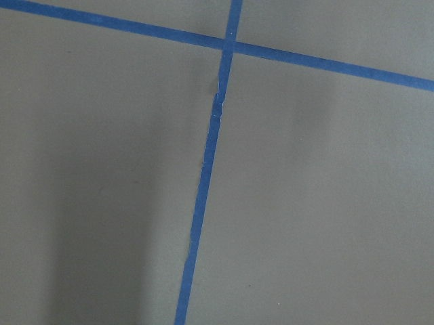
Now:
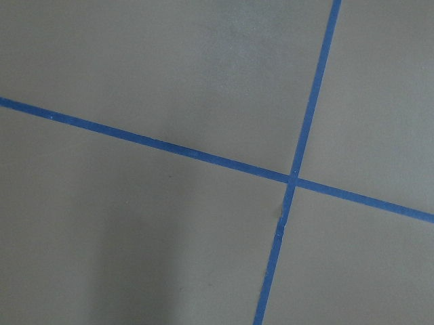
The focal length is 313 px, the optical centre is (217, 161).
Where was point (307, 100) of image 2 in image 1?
out of view
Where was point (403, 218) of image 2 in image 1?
[370, 84]
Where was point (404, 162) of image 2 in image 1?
[371, 12]
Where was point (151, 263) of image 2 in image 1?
[61, 161]
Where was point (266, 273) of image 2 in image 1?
[204, 163]
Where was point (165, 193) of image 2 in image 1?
[67, 73]
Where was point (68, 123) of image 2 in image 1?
out of view
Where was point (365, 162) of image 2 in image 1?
[321, 15]
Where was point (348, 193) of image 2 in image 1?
[300, 57]
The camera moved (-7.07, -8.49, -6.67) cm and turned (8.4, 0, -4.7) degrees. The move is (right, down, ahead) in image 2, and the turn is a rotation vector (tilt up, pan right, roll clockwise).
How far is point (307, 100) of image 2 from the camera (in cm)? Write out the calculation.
In image 1: out of view, so can't triangulate
Depth by eye ≈ 37.8 cm
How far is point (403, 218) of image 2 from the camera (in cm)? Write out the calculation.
In image 1: (370, 84)
Lens distortion: small
Without the rotation = (370, 84) rotated by (-8.4, 0, 4.7) degrees = (370, 144)
Disparity in y = 144 − 218 = -74 px
Pixels from centre = 144 − 161 = -17 px
Depth = (focal length × move down − pixels from centre × move ahead) / disparity = (313 × (-8.49) − (-17) × (-6.67)) / (-74) = (-2657.37 − 113.39) / (-74) = -2770.76 / (-74) = 37.4 cm
